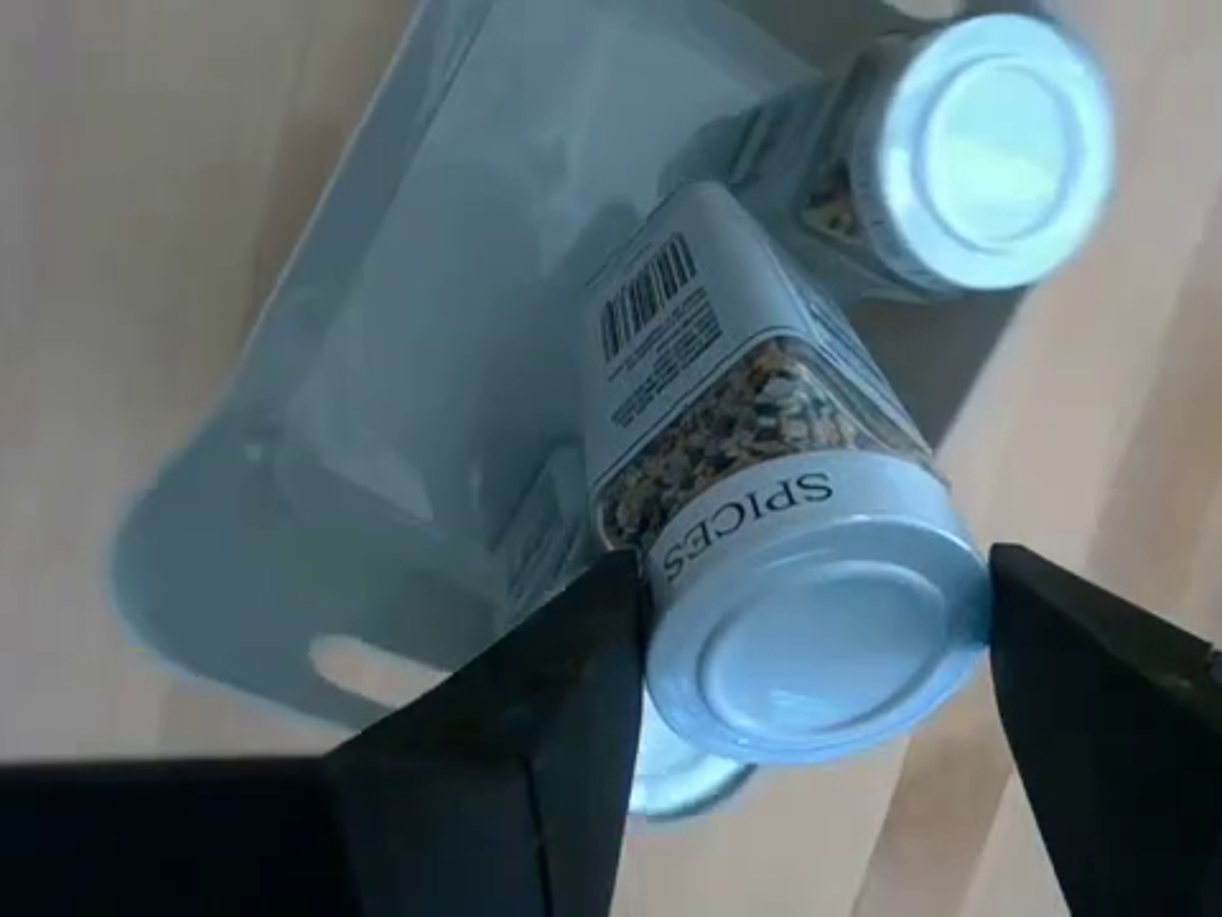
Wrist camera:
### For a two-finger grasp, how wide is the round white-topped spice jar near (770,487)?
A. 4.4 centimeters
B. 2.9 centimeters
A. 4.4 centimeters

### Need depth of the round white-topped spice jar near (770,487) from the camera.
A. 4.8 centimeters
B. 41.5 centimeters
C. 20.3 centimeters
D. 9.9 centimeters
D. 9.9 centimeters

